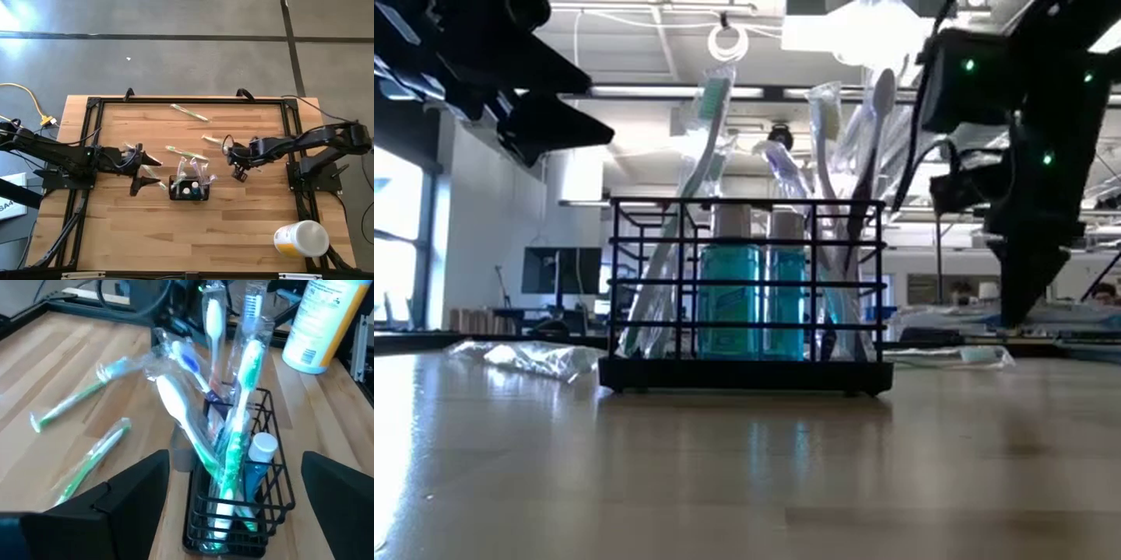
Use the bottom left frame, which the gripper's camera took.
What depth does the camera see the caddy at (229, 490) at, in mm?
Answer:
201 mm or so.
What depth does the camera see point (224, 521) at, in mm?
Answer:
215 mm or so.
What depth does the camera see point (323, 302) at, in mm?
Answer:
445 mm or so.
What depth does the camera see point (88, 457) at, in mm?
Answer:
314 mm or so.
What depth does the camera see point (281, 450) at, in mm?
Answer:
227 mm or so.
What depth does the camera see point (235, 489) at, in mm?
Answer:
204 mm or so.
